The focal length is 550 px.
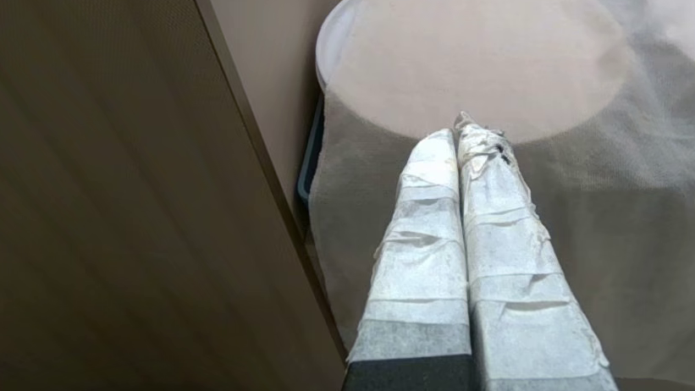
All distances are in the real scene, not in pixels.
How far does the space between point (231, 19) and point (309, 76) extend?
0.490 feet

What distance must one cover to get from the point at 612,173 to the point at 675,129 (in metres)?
0.063

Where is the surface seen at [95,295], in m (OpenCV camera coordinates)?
(-0.202, 0.081, 0.470)

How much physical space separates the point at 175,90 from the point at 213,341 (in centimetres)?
28.7

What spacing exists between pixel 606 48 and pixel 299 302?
312mm

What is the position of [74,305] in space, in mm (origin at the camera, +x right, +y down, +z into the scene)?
(-224, 91, 485)

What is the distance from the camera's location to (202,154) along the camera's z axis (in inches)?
13.03

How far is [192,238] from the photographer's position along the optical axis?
0.396 meters

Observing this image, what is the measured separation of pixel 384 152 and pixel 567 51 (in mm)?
168

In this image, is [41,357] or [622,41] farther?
[41,357]

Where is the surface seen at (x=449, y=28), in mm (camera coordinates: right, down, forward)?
(83, -135, 428)

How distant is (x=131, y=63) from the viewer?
287mm

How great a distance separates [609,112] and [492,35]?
0.116 m

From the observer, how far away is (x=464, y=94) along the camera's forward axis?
376 millimetres

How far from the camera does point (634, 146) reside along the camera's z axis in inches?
13.51

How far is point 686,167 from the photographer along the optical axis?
0.337 m

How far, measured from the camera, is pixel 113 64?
11.40 inches

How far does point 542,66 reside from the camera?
38.6 cm

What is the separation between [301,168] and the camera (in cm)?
39.5

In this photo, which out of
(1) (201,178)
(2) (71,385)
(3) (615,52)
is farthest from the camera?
(2) (71,385)

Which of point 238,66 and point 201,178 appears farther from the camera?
point 201,178

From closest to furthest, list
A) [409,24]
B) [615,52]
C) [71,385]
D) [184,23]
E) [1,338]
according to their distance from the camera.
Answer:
[184,23] < [615,52] < [409,24] < [1,338] < [71,385]

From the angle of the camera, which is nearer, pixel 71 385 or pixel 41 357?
pixel 41 357
